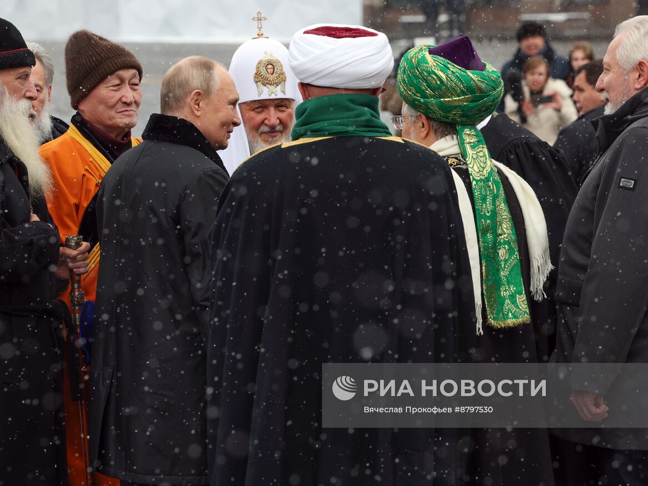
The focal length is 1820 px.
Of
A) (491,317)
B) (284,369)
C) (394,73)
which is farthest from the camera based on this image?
(394,73)

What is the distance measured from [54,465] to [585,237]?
254 cm

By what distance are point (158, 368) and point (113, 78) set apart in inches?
112

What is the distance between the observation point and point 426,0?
2414 centimetres

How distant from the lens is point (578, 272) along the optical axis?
23.0ft

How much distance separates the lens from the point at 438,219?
544 centimetres

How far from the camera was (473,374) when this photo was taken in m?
6.07

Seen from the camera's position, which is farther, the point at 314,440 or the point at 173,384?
the point at 173,384

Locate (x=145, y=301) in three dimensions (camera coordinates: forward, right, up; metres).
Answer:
(7.36, -0.72, -0.24)

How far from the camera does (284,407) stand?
5.32 m

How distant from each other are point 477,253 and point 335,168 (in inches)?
54.7

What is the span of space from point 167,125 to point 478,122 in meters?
1.42

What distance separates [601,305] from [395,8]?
756 inches

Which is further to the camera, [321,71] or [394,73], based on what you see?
[394,73]

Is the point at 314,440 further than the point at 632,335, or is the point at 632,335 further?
the point at 632,335

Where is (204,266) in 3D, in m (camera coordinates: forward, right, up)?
(7.18, -0.47, -0.09)

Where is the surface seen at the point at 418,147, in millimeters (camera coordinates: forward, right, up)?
(5442, 283, 284)

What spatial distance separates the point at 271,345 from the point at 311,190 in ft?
1.52

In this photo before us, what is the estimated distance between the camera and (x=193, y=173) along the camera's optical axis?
732 cm

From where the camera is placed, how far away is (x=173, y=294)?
733 cm

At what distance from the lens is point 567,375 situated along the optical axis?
7.00 metres

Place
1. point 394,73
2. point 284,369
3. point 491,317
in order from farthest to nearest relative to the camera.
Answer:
1. point 394,73
2. point 491,317
3. point 284,369

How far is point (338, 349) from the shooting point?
5367mm
